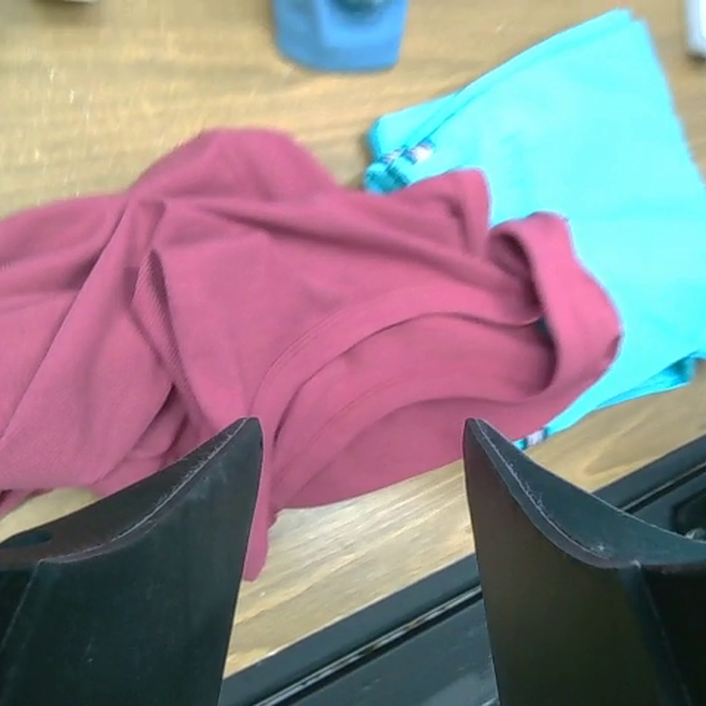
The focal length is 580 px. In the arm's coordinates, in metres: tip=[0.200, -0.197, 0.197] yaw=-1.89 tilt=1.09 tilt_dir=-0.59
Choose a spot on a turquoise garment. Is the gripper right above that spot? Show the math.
Turquoise garment: pixel (574, 131)
Where the gripper would land: (219, 439)
Error right in the picture ~ 0.229 m
Error up in the picture ~ 0.217 m
Picture right, in the arm's axes = (cos(yaw), sin(yaw)) = (cos(-1.89), sin(-1.89)) = (-0.314, -0.949)
Picture up, in the arm's axes = (-sin(yaw), cos(yaw)) = (0.949, -0.314)
Move = error right * picture right + error up * picture up = 0.229 * (-0.314, -0.949) + 0.217 * (0.949, -0.314) = (0.134, -0.285) m
Goal = tip + move = (0.200, -0.197) + (0.134, -0.285) = (0.334, -0.482) m
Length of the move = sqrt(0.134**2 + (-0.285)**2) = 0.315 m
Lined up (within 0.02 m)? 0.315 >= 0.02, so no
